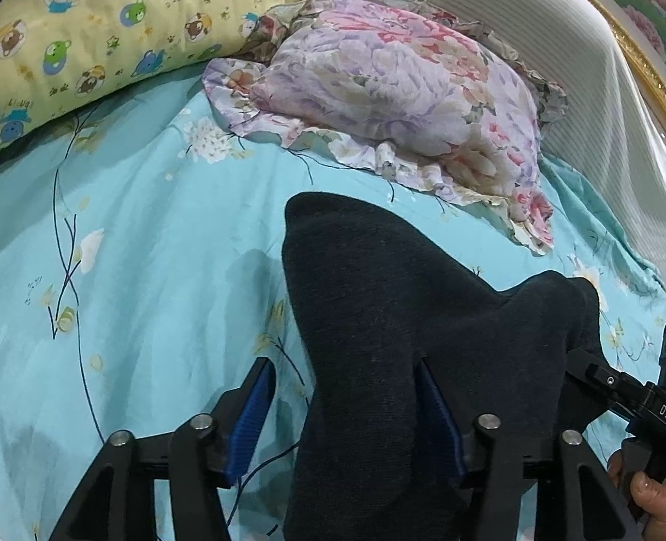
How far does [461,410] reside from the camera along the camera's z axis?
77mm

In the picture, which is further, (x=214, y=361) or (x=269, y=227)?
(x=269, y=227)

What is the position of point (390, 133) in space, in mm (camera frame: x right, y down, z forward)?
(57, -141, 280)

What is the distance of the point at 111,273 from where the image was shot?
12.7cm

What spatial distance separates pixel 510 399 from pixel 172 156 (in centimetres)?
25.2

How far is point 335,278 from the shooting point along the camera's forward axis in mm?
110

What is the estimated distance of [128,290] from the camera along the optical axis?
0.431ft

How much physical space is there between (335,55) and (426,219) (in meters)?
0.193

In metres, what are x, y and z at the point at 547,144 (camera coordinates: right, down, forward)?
(0.359, -0.221, 0.375)

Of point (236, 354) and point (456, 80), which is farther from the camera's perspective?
point (456, 80)

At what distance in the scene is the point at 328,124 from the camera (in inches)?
10.81

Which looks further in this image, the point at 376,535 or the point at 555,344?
the point at 555,344

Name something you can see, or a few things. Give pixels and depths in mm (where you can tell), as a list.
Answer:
- yellow cartoon-print pillow (85, 39)
- dark charcoal pants (390, 358): 97 mm
- striped headboard cushion (593, 107)
- floral pink-and-lilac pillow (400, 92): 257 mm
- turquoise floral bedsheet (134, 276): 137 mm

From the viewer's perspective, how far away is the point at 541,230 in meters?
0.338

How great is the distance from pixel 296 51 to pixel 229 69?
2.80 inches

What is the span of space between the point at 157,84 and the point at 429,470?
358 millimetres

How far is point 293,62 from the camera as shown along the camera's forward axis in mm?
249

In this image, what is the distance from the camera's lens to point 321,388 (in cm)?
9.7
